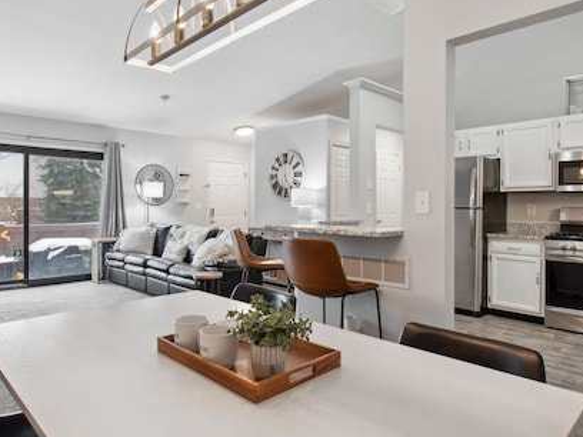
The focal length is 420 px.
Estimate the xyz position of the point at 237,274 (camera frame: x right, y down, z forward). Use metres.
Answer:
(-0.65, 0.67, 4.96)

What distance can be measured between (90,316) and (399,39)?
15.2ft

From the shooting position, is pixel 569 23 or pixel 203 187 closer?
pixel 569 23

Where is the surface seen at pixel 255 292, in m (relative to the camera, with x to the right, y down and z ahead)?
(-0.19, 0.37, 2.13)

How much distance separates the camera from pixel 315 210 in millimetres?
6182

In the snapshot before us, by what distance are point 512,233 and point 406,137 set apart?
3.05 meters

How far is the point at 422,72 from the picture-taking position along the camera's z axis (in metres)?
2.55

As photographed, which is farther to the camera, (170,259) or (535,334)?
(170,259)

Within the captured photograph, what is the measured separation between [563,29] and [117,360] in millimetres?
5527

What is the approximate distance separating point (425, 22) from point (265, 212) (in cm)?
463

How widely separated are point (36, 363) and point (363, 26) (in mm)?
4556

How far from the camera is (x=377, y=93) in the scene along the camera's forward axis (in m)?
5.68

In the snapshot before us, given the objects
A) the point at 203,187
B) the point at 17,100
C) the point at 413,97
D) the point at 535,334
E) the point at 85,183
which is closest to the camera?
the point at 413,97

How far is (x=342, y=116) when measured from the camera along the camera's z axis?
7013 millimetres

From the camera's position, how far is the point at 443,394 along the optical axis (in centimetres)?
107

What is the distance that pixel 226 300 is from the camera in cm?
204

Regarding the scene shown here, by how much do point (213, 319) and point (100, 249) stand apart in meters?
5.26

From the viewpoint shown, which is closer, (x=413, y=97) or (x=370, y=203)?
(x=413, y=97)

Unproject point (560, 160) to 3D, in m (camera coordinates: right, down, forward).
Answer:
(2.73, -0.59, 4.36)

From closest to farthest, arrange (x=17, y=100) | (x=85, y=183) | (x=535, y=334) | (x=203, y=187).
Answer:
(x=535, y=334)
(x=17, y=100)
(x=85, y=183)
(x=203, y=187)

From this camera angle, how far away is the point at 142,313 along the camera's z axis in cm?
178

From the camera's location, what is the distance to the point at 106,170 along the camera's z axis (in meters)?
6.34

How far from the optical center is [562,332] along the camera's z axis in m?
4.12
